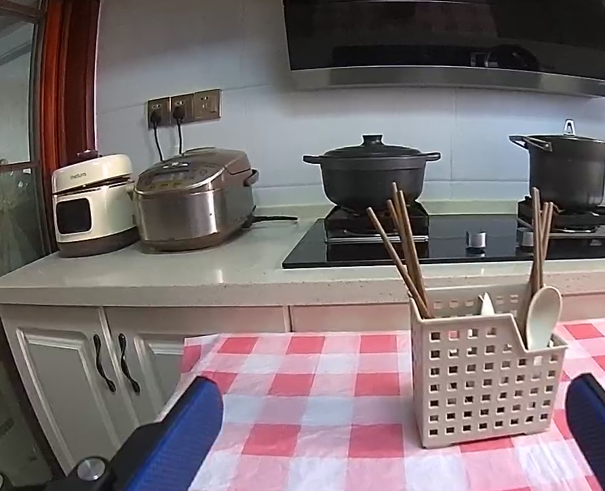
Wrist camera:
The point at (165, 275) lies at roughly 29.8 inches from the camera.
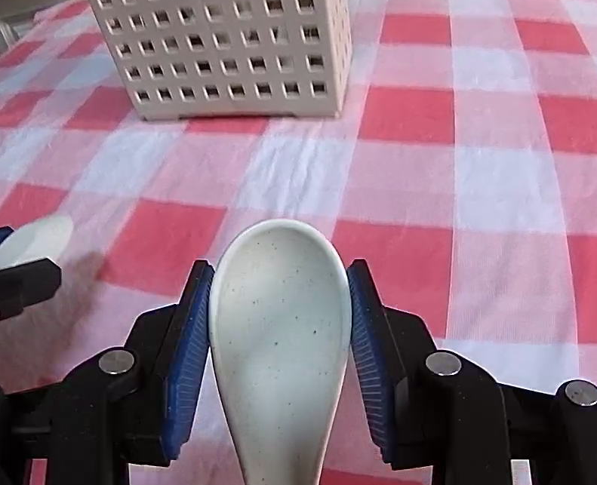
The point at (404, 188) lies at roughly 9.1 inches from the camera.
